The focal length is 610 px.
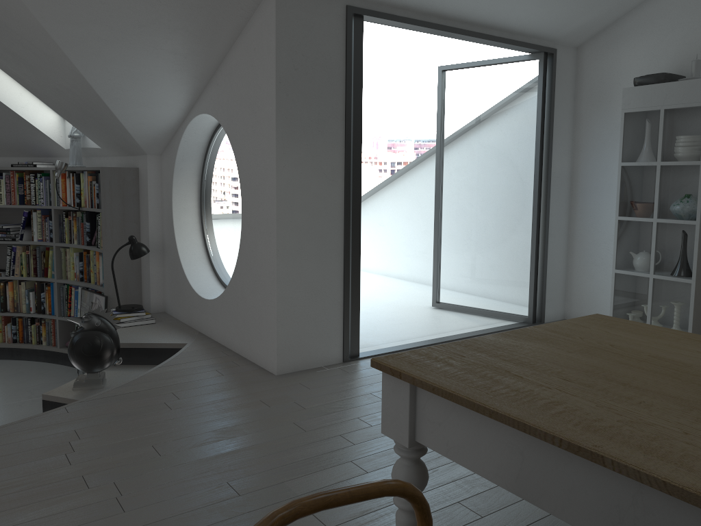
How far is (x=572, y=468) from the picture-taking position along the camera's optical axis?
1.16 m

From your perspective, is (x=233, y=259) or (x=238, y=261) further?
(x=233, y=259)

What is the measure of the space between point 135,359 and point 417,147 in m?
15.8

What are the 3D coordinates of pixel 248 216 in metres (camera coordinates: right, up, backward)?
(-0.70, 0.19, -4.16)

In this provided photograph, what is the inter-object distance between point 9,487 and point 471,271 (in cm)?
2476

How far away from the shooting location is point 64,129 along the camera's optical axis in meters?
6.33

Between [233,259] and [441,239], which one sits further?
[441,239]

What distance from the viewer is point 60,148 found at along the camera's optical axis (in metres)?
6.35

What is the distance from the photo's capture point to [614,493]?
109cm

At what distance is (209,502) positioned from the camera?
2385mm

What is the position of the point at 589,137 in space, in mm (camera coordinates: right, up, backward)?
(2106, 946, -5342)

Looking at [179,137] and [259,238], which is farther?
[179,137]

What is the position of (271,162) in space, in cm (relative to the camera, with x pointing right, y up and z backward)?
(-50, 52, -384)

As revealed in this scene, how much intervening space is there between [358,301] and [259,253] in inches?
31.0

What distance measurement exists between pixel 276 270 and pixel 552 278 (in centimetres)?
282

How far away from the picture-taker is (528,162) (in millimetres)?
25734

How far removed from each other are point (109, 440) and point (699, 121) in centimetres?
2527

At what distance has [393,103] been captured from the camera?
19552 millimetres

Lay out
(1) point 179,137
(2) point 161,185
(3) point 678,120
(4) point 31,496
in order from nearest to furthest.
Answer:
(4) point 31,496 < (1) point 179,137 < (2) point 161,185 < (3) point 678,120

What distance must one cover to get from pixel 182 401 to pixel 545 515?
2.06 meters

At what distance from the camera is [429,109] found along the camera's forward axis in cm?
1929

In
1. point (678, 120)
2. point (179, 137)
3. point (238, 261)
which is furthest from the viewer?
point (678, 120)

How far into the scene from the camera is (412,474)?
157cm
